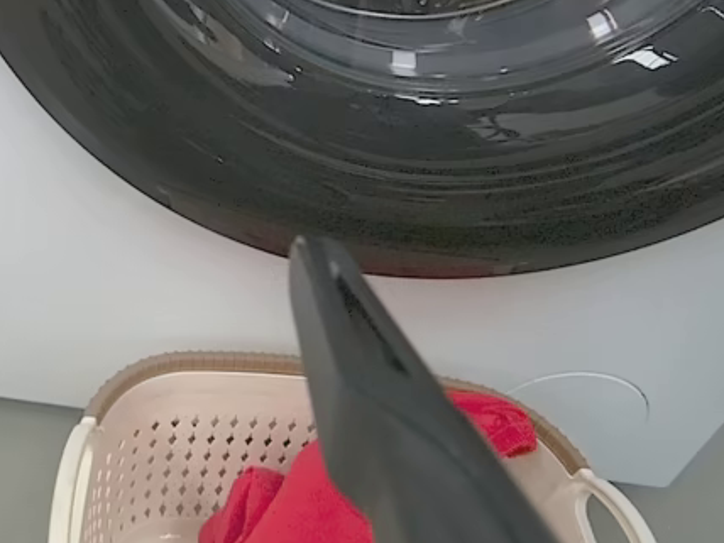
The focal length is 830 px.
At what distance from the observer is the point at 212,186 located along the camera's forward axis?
38.7 cm

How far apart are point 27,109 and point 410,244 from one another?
7.77 inches

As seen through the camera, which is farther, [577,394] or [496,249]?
[577,394]

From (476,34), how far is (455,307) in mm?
162

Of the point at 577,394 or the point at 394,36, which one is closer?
the point at 394,36

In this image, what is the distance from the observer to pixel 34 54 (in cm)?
32.7

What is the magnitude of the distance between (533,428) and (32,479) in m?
0.302

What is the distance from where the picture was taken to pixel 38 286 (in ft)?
1.516

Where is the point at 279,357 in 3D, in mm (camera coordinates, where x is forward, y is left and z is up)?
(488, 47, -49)

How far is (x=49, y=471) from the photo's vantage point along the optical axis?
21.05 inches

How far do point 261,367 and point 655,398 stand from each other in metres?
0.248

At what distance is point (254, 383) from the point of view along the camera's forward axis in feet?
1.578

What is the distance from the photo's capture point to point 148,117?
360 millimetres

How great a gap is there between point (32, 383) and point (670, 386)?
393 mm

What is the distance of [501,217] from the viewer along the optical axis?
411 millimetres

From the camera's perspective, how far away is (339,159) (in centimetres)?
39.2

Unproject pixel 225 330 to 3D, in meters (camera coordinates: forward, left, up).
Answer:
(0.500, 0.080, -0.036)

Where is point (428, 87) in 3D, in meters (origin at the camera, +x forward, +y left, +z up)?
(0.408, -0.033, 0.089)

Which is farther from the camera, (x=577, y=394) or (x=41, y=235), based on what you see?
(x=577, y=394)

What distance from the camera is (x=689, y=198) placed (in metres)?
0.411

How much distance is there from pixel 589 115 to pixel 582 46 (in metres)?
0.040
